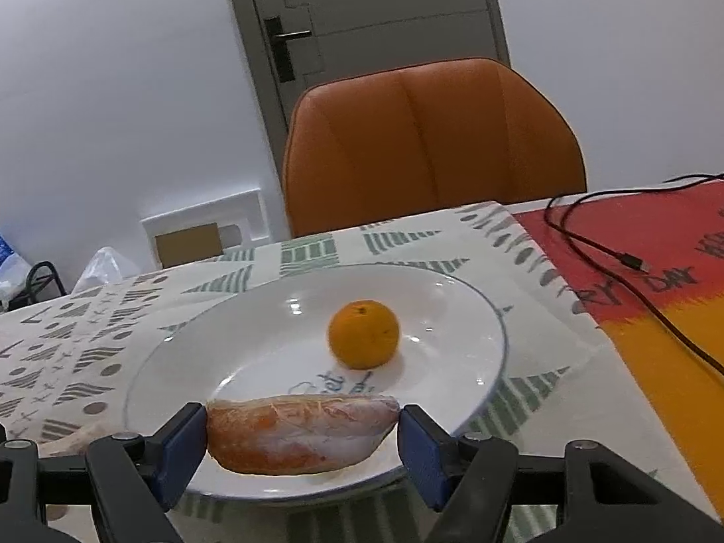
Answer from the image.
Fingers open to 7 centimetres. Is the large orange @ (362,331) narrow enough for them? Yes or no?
yes
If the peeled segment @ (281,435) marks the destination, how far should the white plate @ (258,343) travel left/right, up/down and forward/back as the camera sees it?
right by 2.5 centimetres, down by 0.4 centimetres and back by 20.6 centimetres
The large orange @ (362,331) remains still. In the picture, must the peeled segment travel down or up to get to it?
up
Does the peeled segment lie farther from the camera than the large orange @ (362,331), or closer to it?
closer
